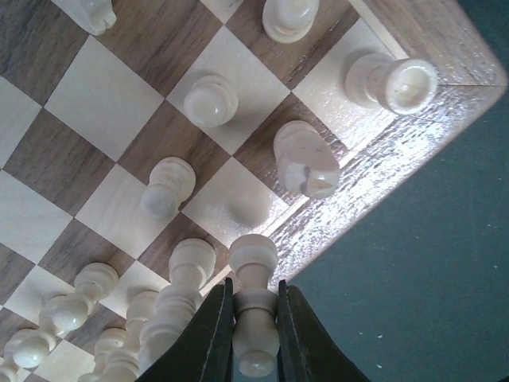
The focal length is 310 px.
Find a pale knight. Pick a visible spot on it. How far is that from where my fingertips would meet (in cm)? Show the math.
Where the fingertips would meet: at (257, 300), depth ≈ 9.6 cm
Pale knight: at (306, 159), depth ≈ 8.0 cm
Ahead = object depth - fingertip depth = 8.0 - 9.6 = -1.6 cm
Right of the fingertips ≈ 1.2 cm
Down from the fingertips ≈ -4.2 cm
Total distance = √(ahead² + right² + down²) = √((-1.6)² + 1.2² + (-4.2)²) = 4.7 cm
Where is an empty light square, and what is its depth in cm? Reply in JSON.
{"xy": [238, 211], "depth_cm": 12.2}
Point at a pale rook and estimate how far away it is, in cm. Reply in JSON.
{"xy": [394, 79], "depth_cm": 7.5}
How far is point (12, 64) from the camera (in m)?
0.100
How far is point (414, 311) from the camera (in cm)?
17.3
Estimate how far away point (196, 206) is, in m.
0.121
